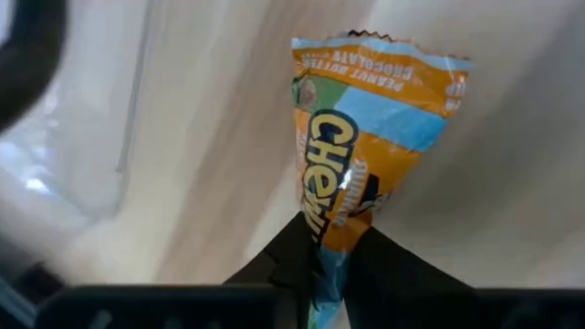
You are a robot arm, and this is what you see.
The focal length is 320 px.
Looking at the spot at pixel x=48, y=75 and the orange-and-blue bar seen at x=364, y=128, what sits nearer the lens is the orange-and-blue bar seen at x=364, y=128.
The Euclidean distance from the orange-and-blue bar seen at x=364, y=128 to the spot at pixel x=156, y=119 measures 98 millimetres.
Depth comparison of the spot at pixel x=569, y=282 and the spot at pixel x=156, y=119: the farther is the spot at pixel x=156, y=119.
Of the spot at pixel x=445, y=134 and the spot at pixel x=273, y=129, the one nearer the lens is the spot at pixel x=445, y=134.
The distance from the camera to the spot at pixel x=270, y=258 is 70 millimetres.
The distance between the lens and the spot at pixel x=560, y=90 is 82 millimetres.
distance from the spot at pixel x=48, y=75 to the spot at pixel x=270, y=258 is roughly 146 millimetres
